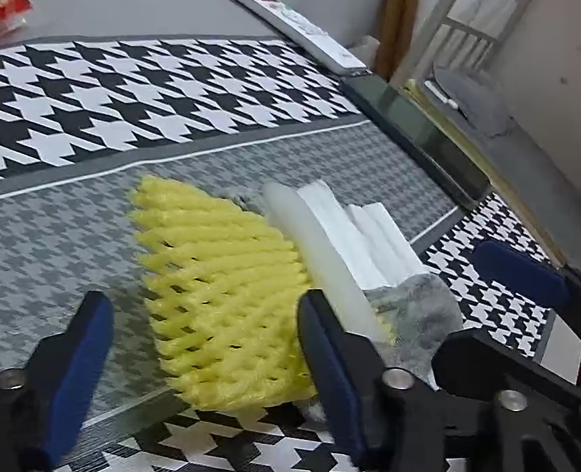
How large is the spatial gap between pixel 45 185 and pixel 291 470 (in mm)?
160

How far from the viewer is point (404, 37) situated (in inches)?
81.37

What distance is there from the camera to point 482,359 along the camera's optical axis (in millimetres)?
98

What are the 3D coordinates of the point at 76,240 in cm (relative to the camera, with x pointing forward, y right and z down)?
(15.4, -8.7, 0.3)

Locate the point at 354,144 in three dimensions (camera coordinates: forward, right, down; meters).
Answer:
(0.308, 0.050, -0.068)

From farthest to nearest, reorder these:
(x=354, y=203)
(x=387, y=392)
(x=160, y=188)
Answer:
(x=354, y=203)
(x=160, y=188)
(x=387, y=392)

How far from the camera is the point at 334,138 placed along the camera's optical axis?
0.981 feet

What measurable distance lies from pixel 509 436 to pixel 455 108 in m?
1.503

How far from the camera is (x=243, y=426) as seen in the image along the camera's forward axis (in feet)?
0.465

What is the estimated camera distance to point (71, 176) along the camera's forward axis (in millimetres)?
171

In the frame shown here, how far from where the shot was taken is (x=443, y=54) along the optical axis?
1.414 metres

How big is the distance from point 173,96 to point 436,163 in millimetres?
217

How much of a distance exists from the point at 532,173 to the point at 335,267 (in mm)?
1607

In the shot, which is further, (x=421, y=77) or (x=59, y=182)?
(x=421, y=77)

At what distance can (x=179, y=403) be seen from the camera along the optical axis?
0.446 feet

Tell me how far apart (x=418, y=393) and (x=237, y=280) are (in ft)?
0.194

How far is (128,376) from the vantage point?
133 mm

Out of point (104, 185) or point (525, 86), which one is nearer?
point (104, 185)

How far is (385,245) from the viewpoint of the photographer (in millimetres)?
238

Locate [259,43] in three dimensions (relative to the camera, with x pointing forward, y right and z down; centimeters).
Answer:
(35.4, -2.4, -17.8)

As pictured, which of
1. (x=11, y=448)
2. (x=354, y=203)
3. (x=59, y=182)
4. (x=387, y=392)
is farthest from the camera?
(x=354, y=203)

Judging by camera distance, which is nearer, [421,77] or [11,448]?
[11,448]

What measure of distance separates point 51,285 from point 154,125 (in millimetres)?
118
